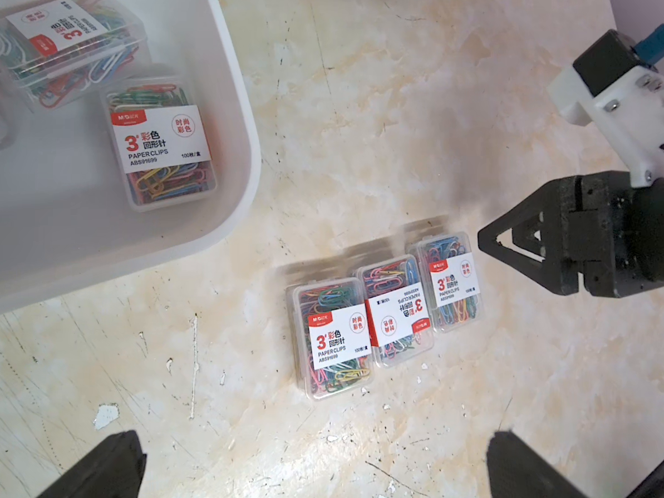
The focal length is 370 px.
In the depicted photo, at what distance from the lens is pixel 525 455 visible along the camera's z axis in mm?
86

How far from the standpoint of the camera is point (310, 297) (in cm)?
24.7

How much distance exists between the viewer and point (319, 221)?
11.02 inches

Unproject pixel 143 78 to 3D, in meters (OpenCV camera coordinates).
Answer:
(-0.108, -0.091, 0.204)

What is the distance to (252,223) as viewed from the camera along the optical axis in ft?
0.83

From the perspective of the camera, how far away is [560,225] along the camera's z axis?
241mm

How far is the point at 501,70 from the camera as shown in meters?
0.41

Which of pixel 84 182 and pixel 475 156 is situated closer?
pixel 84 182

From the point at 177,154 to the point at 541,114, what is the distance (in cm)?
39.9

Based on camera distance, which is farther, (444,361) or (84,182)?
(444,361)

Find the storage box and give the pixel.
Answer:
(114, 247)

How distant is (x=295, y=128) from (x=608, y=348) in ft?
1.37

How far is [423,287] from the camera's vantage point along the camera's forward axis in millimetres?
295

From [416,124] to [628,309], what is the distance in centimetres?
35.1

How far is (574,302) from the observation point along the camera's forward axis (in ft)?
1.38

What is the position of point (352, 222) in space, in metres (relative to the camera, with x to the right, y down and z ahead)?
(0.015, -0.020, 0.295)

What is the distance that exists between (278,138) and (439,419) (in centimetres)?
24.8

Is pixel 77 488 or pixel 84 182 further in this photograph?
pixel 84 182
